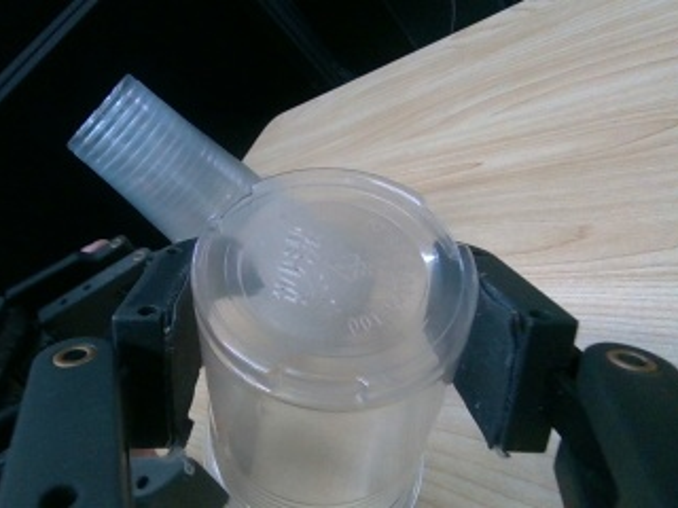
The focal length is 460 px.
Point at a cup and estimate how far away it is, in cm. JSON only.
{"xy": [335, 282], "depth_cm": 8.8}
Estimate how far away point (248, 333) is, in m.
0.082
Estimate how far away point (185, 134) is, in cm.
23.3
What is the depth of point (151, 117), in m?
0.226
